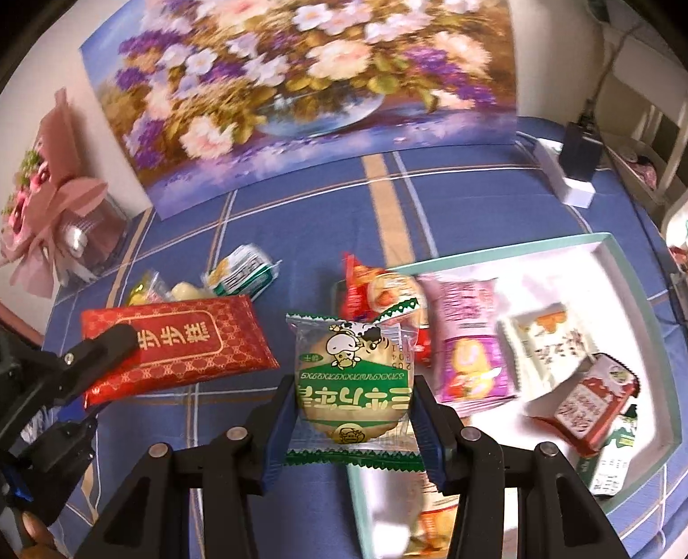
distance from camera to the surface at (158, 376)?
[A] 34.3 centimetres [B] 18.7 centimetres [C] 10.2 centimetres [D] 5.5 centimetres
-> C
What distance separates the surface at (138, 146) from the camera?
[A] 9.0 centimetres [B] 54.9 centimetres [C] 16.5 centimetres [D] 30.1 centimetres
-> D
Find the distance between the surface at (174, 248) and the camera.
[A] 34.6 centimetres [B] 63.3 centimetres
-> A
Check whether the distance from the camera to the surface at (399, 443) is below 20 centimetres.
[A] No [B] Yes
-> B
